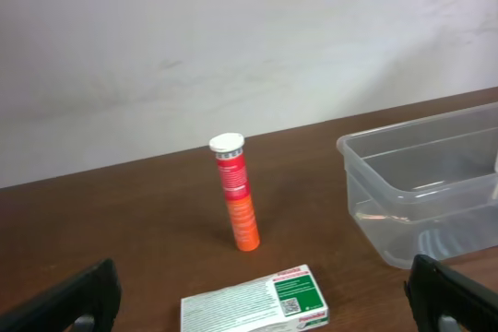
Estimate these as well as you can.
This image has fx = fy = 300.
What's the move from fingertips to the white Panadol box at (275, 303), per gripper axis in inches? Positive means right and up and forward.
(+0.3, -5.6, +4.1)

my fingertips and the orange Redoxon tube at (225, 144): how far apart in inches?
7.9

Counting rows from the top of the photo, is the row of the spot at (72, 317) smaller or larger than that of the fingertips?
larger

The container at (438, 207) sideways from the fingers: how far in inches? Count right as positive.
+5.8

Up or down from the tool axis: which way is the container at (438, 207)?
down

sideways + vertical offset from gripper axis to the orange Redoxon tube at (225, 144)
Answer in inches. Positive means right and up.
(-1.5, -1.4)

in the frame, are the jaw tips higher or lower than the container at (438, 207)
lower

